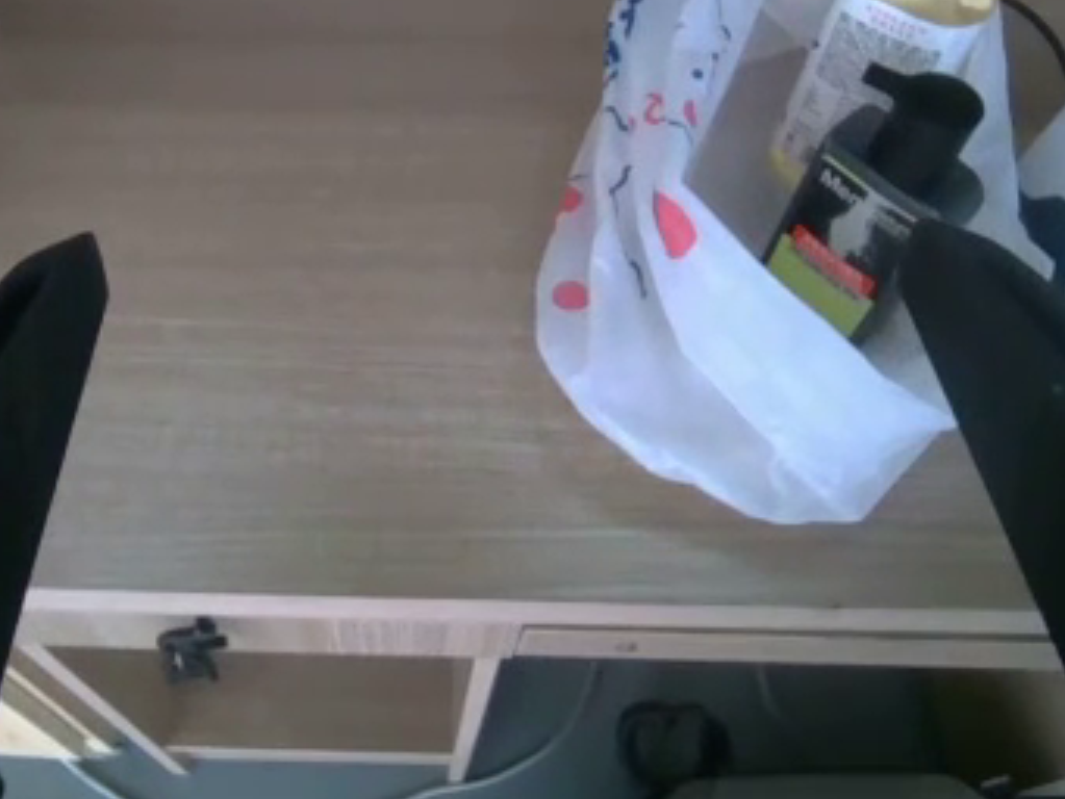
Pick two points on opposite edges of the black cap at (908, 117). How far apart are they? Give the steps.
Actual span ≈ 4.0 cm
Edges: (875, 169), (938, 71)
Span in pixels = sqrt((938 - 875)^2 + (169 - 71)^2) = 117 px
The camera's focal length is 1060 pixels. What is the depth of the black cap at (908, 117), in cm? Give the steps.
Depth = focal length * actual span / span in pixels = 1060 * 4.0 / 117 = 36.2 cm
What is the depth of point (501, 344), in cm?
47.1
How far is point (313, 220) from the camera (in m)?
0.511
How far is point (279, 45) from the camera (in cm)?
57.9
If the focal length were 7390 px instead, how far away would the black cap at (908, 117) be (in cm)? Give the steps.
Depth = focal length * actual span / span in pixels = 7390 * 4.0 / 117 = 252.6 cm
